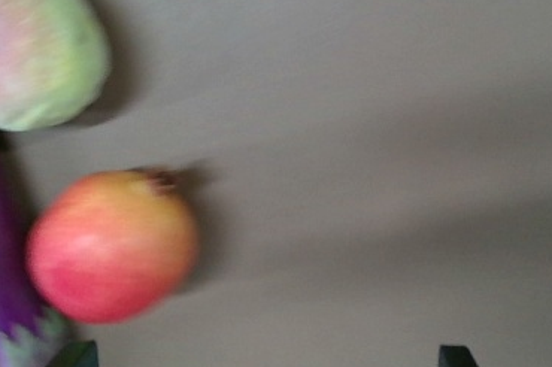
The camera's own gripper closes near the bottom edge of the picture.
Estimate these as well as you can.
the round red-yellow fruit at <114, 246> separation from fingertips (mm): 136
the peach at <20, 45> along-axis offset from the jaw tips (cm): 10.5
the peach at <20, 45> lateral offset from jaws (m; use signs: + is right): -0.118
